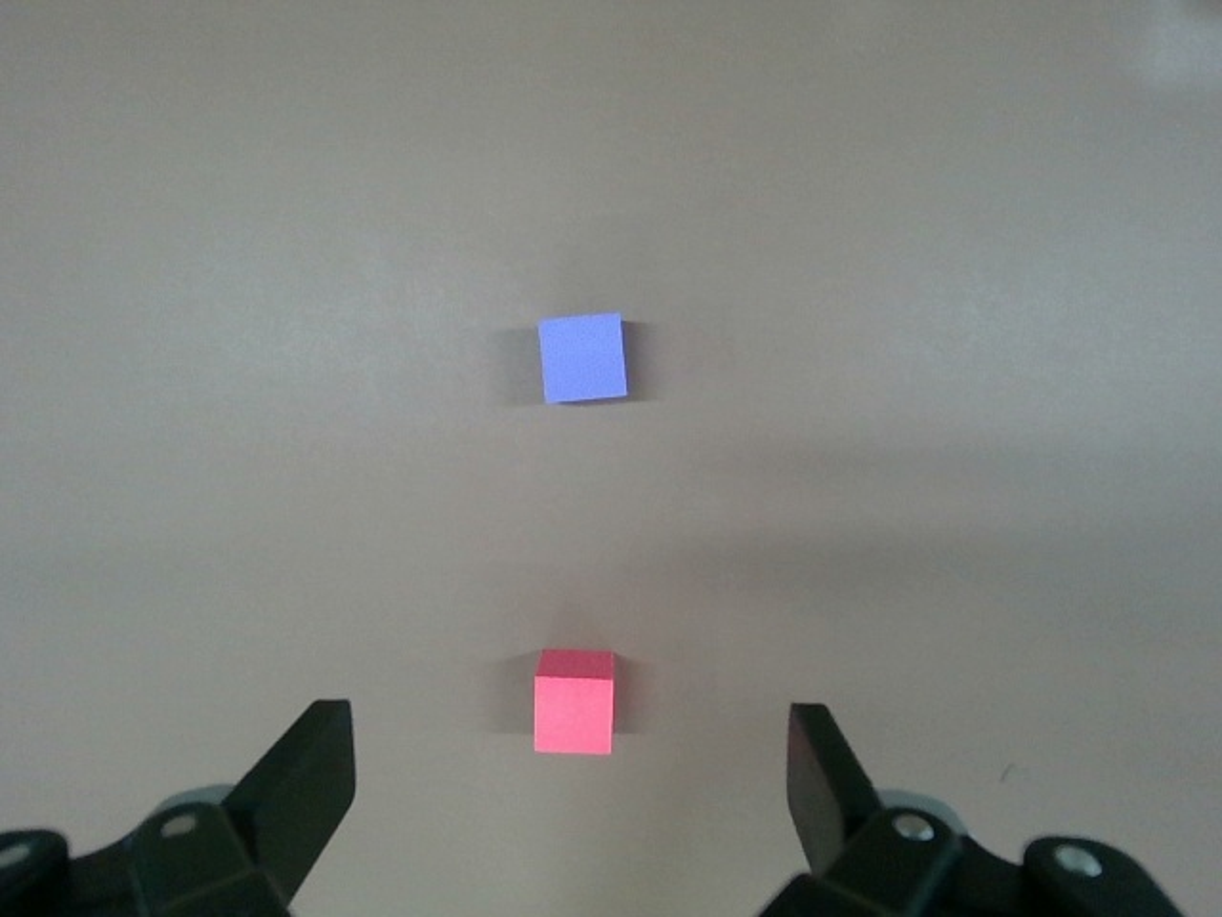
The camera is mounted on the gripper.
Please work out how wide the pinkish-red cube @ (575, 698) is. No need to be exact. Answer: 6 cm.
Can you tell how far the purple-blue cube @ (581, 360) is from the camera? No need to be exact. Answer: 54 cm.
